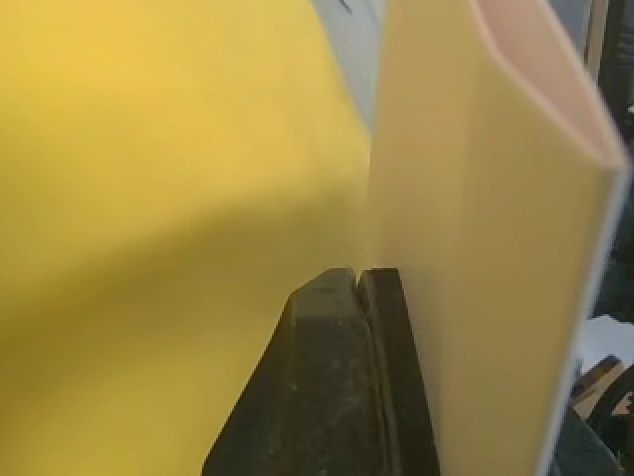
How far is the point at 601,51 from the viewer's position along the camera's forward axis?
0.587ft

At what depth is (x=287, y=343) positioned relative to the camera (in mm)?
73

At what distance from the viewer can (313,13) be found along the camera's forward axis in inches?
16.17

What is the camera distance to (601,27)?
0.586ft

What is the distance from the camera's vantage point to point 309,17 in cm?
40.3

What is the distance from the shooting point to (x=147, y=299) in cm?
20.5

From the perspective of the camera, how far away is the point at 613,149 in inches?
1.64

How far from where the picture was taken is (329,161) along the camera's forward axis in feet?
1.156

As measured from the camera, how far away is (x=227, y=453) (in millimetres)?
63
